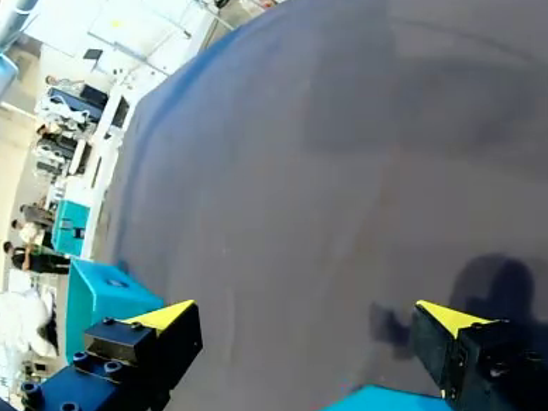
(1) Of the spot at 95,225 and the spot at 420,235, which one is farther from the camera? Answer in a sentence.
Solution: I think the spot at 95,225.
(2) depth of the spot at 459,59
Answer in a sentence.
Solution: Its depth is about 0.25 m.
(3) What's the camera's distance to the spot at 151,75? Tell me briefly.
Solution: Roughly 3.48 m.
